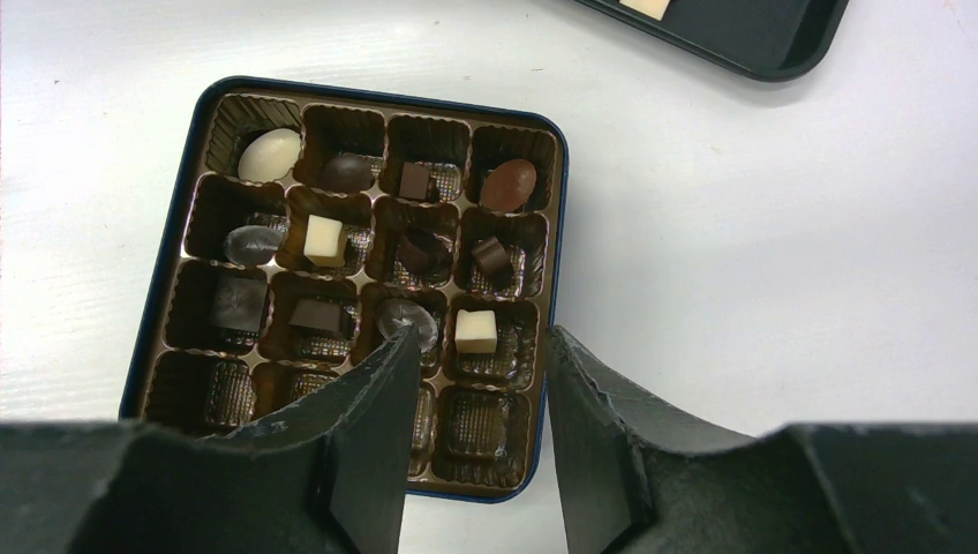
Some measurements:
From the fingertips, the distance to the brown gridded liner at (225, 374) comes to 18.3 cm.
